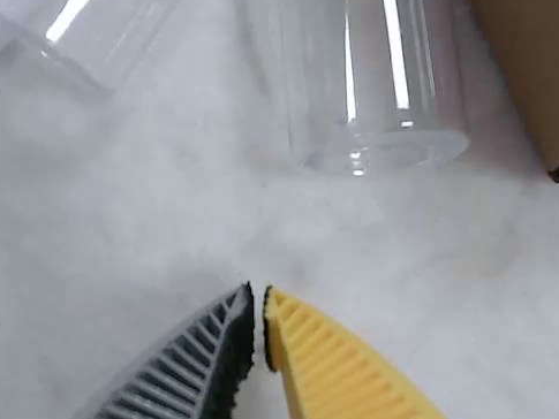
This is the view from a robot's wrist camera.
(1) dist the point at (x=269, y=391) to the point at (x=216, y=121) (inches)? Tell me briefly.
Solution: 3.1 inches
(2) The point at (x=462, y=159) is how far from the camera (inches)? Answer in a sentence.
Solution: Its depth is about 5.6 inches.
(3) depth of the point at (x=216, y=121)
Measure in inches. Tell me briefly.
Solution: Looks like 6.1 inches.
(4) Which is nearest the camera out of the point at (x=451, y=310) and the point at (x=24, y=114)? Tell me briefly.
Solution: The point at (x=451, y=310).
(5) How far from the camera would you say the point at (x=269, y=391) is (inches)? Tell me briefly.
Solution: Depth: 5.6 inches.
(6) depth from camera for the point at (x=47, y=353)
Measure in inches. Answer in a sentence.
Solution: The depth is 6.1 inches.
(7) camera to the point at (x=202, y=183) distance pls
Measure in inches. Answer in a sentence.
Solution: That's 6.1 inches.
